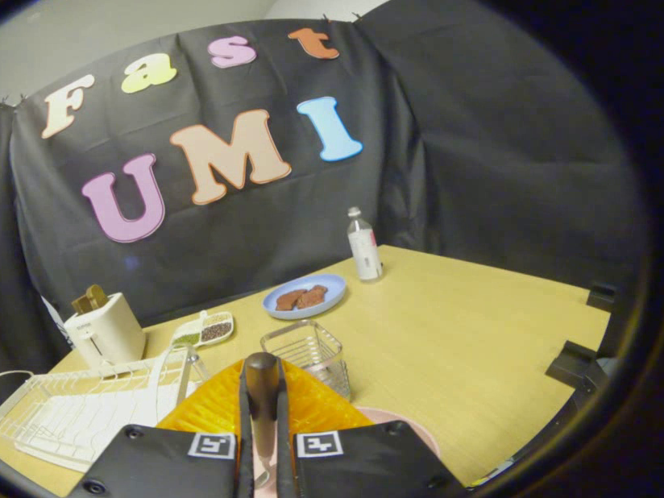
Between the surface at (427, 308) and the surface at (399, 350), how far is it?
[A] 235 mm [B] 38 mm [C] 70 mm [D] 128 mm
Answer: D
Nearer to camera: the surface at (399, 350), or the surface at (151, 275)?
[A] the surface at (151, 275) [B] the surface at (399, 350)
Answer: B
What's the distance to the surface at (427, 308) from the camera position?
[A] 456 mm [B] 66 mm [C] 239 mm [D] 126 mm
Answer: A
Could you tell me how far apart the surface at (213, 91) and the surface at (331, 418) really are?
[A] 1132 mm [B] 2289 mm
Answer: A
